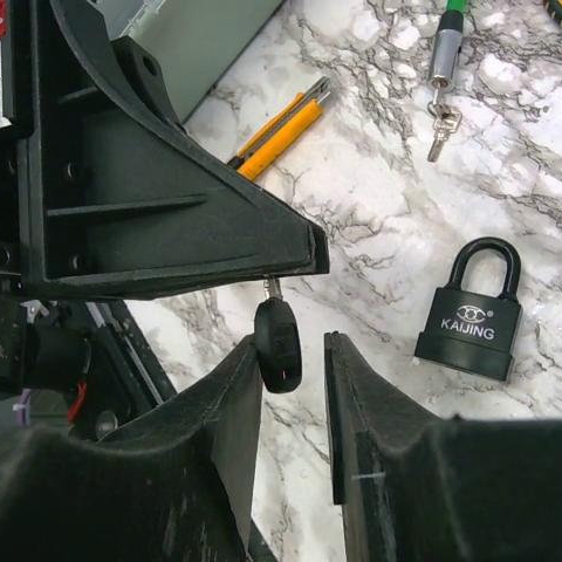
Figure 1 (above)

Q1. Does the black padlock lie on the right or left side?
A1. Right.

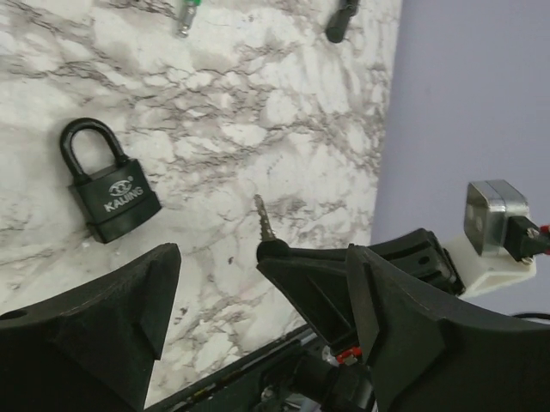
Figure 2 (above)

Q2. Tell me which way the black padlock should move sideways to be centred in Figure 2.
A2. Right.

